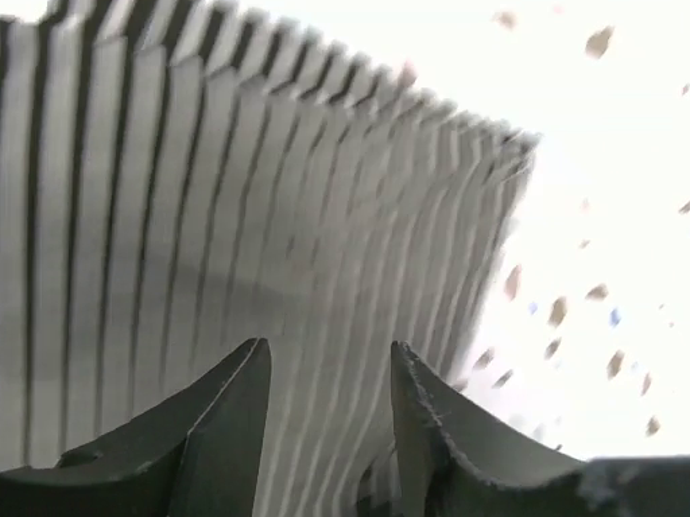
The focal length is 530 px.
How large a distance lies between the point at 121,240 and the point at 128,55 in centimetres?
6.1

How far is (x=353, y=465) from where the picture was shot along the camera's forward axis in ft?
0.82

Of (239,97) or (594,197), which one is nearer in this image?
(239,97)

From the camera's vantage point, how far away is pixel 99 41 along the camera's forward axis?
0.17m

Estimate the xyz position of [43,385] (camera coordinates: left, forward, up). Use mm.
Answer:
(105, 184, -44)

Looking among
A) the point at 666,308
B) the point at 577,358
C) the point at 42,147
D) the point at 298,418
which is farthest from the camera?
the point at 666,308

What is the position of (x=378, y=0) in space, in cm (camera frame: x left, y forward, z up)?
(-1.3, 19.8, 9.8)

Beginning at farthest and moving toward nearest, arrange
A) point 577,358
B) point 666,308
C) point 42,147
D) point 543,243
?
point 666,308, point 577,358, point 543,243, point 42,147

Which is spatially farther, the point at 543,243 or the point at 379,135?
the point at 543,243

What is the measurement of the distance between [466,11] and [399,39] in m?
0.03

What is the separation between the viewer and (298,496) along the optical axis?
24.2 cm

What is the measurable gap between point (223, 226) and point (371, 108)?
0.244 feet

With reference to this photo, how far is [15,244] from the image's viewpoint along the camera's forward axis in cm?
17.0

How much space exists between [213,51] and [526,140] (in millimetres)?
146

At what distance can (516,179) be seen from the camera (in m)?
0.25

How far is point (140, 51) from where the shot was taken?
17.1 cm

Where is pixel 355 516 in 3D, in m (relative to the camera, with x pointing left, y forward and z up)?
(-0.005, 0.259, -0.128)

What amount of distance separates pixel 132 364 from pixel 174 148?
8.0 centimetres

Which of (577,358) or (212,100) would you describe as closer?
(212,100)

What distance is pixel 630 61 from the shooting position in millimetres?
260

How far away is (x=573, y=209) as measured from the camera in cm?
26.9

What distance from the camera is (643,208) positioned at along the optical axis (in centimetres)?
29.2

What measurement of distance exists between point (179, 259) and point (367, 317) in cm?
8.4
